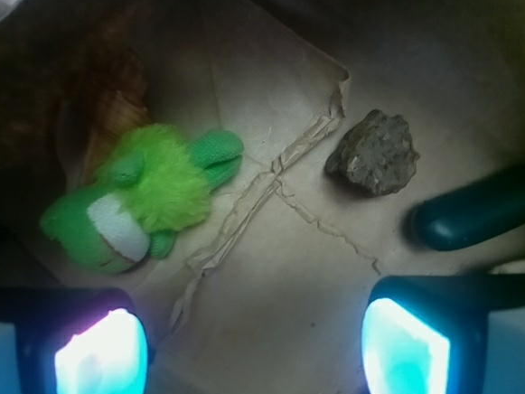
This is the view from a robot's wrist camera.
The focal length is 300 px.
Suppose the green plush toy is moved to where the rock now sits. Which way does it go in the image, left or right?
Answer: Right.
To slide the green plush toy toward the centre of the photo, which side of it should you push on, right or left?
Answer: Left.
